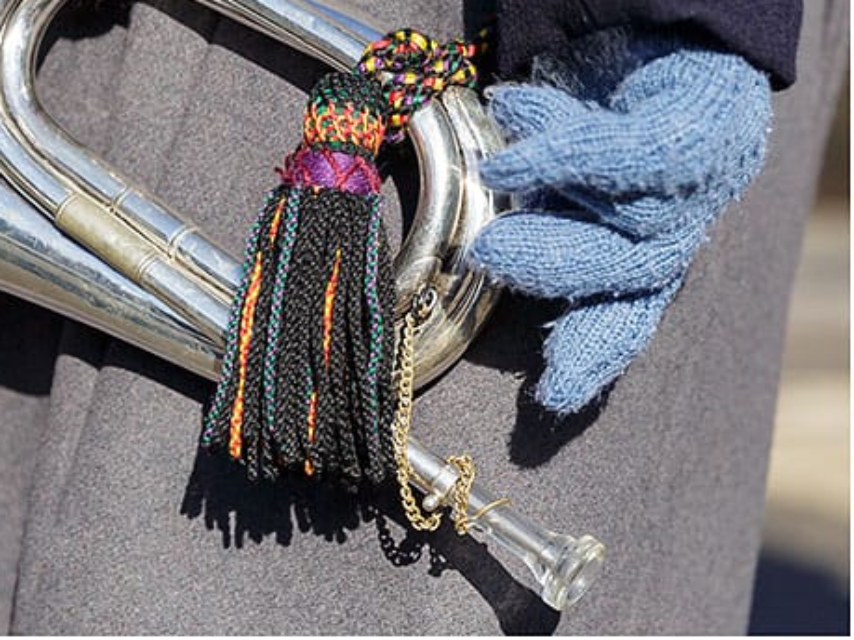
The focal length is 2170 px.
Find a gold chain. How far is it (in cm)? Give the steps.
Position in the image: (400, 443)
Edge pixels: (400, 322), (460, 534)
Size in pixels = √((460 − 400)² + (534 − 322)²) = 220 px
True size ≈ 9.5 cm
Depth = focal length × true size ÷ size in pixels = 2170 × 9.5 ÷ 220 = 93.7 cm
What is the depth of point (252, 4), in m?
0.971
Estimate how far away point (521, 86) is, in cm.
90.8
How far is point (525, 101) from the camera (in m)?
0.903
